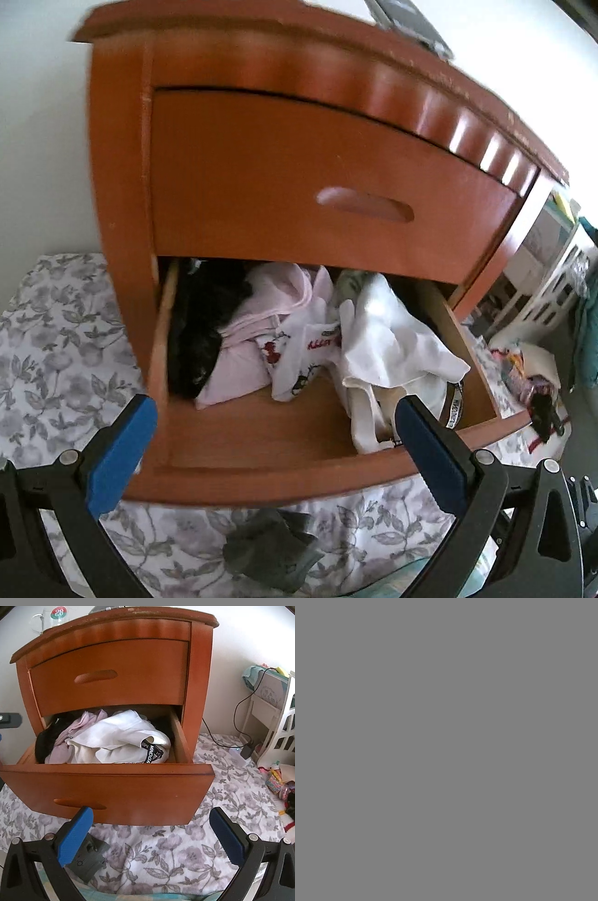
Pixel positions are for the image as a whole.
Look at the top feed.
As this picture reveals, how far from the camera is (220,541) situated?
10.36 inches

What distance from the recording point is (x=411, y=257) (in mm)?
287

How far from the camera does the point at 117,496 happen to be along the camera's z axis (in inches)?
2.24

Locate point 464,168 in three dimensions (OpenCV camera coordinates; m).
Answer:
(0.157, -0.123, 0.213)

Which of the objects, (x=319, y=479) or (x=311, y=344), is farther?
(x=311, y=344)

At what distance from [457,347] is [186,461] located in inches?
13.30

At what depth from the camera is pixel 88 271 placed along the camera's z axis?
526mm

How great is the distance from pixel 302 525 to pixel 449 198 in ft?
1.401

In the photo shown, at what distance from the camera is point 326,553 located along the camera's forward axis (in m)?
0.280

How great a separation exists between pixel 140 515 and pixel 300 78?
503mm

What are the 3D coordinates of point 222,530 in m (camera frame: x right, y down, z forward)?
(-0.096, 0.312, 0.276)

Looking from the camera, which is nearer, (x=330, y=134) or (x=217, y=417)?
(x=330, y=134)

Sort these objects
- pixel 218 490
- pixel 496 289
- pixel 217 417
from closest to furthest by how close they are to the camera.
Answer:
pixel 218 490 < pixel 217 417 < pixel 496 289

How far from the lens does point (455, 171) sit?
21.5cm

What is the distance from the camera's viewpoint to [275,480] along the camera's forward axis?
134 mm

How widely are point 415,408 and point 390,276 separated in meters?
0.332

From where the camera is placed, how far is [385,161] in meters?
0.205
